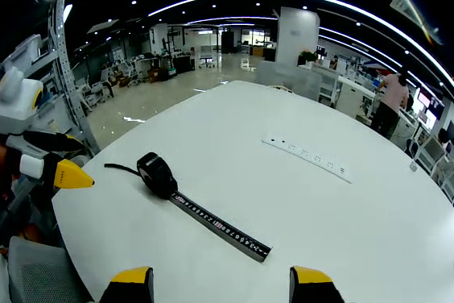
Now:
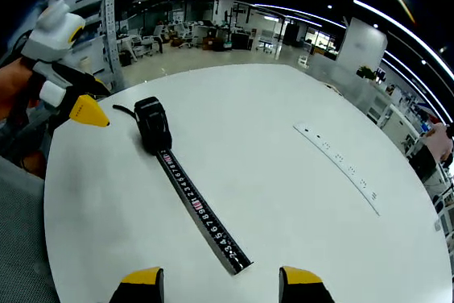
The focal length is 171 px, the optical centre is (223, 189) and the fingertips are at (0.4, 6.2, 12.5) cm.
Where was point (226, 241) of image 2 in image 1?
[248, 241]
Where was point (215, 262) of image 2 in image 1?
[244, 258]
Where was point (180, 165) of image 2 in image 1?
[192, 201]
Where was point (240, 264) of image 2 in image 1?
[264, 252]
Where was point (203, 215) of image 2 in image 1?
[225, 230]
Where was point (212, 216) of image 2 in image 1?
[232, 228]
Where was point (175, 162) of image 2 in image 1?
[187, 200]
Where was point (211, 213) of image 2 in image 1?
[230, 226]
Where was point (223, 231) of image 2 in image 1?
[243, 236]
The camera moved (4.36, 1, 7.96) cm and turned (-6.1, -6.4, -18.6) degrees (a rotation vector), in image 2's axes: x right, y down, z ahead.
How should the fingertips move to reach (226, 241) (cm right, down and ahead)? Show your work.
In image 1: (248, 241)
Lens distortion: small
With the camera's turn undone = (248, 241) rotated by (6.1, 6.4, 18.6) degrees = (252, 231)
Parallax in x = 252 - 226 = 26 px
Pixels from centre = 252 - 223 = 29 px
Depth = (focal length × move right - pixels from centre × move ahead) / parallax = (171 × 4.36 - 29 × 7.96) / 26 = (745.56 - 230.84) / 26 = 514.72 / 26 = 19.8 cm
Right of the camera ≈ 0.4 cm
Down from the camera ≈ 6.2 cm
Offset = (right, down, depth) - fingertips = (0.4, 6.2, 19.8) - (0.4, 6.2, 12.5) = (0.0, 0.0, 7.3) cm
Between the fingers? no
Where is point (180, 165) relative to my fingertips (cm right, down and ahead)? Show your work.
In image 1: (192, 201)
Lens distortion: small
With the camera's turn undone = (192, 201) rotated by (6.1, 6.4, 18.6) degrees = (212, 176)
Parallax in x = 212 - 180 = 32 px
Pixels from centre = 212 - 223 = -11 px
Depth = (focal length × move right - pixels from centre × move ahead) / parallax = (171 × 4.36 - (-11) × 7.96) / 32 = (745.56 - (-87.56)) / 32 = 833.12 / 32 = 26.0 cm
Right of the camera ≈ -6.7 cm
Down from the camera ≈ -3.8 cm
Offset = (right, down, depth) - fingertips = (-6.7, -3.8, 26.0) - (0.4, 6.2, 12.5) = (-7.1, -10.0, 13.5) cm
Between the fingers? no
